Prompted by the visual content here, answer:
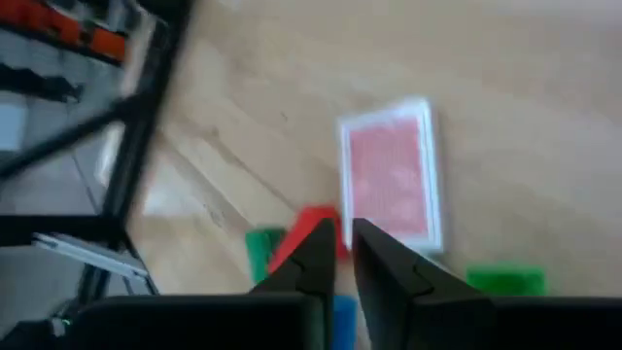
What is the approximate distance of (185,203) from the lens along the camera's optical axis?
0.402m

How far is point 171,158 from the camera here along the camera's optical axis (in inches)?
17.16

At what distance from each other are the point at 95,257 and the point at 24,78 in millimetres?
3800

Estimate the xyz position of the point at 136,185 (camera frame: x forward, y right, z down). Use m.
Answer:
(0.495, -0.279, 0.013)

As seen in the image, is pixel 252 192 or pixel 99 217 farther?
pixel 99 217

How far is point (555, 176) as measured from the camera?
163mm

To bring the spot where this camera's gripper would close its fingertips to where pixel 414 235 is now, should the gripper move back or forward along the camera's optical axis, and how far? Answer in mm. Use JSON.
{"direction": "forward", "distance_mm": 82}

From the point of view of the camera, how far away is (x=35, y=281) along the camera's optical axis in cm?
333.0

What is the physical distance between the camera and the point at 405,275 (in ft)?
0.211

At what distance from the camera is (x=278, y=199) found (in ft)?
0.965

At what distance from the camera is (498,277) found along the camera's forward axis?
0.143 m

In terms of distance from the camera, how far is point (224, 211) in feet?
1.139

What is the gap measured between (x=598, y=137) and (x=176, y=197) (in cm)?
42.0

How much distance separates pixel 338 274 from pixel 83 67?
264.5 cm

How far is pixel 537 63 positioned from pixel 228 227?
296 millimetres

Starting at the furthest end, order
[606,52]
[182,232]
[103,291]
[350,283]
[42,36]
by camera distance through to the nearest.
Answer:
1. [42,36]
2. [103,291]
3. [182,232]
4. [350,283]
5. [606,52]

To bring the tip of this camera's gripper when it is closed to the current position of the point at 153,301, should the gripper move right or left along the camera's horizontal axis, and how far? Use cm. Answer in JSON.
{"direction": "left", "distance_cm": 2.8}

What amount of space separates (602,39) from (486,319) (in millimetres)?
195

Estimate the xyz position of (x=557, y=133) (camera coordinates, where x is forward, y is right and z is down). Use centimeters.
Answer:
(16.5, 13.0, -2.3)

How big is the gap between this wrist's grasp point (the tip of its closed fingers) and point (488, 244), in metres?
0.118

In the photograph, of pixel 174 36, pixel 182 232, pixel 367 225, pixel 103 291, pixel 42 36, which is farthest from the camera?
pixel 42 36

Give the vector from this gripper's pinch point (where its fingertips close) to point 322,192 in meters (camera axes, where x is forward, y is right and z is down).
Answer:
(0.153, -0.002, -0.005)

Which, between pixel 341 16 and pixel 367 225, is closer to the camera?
pixel 367 225

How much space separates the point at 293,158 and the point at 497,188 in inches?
6.47

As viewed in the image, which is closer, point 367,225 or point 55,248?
point 367,225

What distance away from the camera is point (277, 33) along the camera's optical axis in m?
0.317

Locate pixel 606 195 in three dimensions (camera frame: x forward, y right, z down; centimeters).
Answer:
(15.0, 14.2, 0.9)
